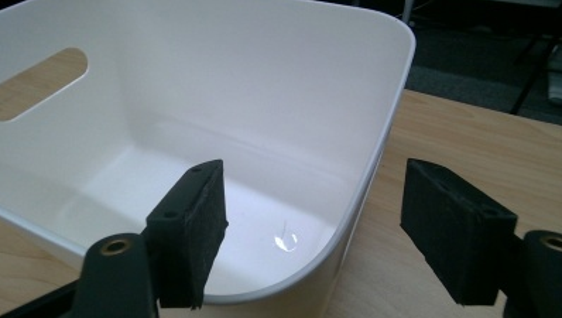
How big is the depth gap between the spot at column 261, row 95 and the spot at column 431, row 281?

4.7 cm

What's the z-distance of the spot at column 345, row 180 from the camera?

27.1 cm

Give me the depth of the spot at column 75, row 41.

25.4 cm

For the spot at column 466, row 142 and the spot at column 387, row 245, which is farther from the camera?

The spot at column 466, row 142

Distance, the spot at column 261, row 95 to the spot at column 431, row 281?

19.5 cm

So how far away from us is the spot at column 21, row 13 in this picture?

21.9 cm

Between the spot at column 75, row 41 and the spot at column 21, row 13, how far is it?

3.8 cm

How far from the spot at column 345, row 180 is the spot at column 387, row 245?

6.5 cm

